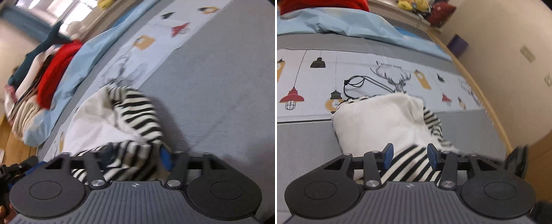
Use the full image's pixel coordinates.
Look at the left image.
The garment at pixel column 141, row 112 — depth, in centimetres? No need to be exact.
The garment at pixel column 141, row 112 appears at a camera distance of 19 cm.
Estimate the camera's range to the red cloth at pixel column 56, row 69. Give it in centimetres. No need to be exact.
From the viewpoint of this photo, the red cloth at pixel column 56, row 69 is 71 cm away.
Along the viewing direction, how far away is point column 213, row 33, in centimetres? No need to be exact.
The camera is separated from point column 213, row 33 by 22 cm.
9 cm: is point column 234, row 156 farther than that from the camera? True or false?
True
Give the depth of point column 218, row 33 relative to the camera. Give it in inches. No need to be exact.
Point column 218, row 33 is at a depth of 8 in.
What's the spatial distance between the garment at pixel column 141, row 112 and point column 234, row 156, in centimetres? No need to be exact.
The actual distance between the garment at pixel column 141, row 112 and point column 234, row 156 is close to 15 cm.
